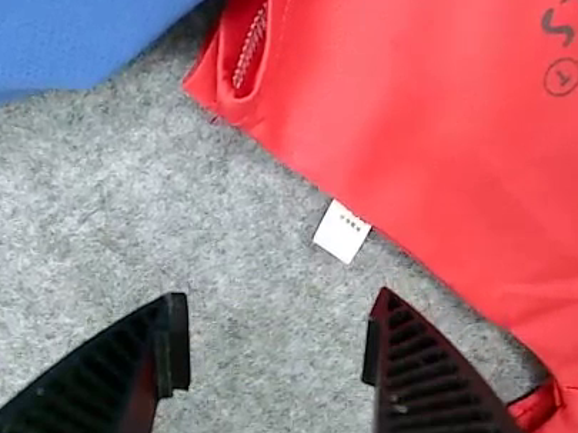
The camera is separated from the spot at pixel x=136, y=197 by twenty-one centimetres.
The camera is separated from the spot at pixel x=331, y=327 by twenty-four centimetres.
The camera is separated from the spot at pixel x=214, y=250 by twenty-two centimetres.
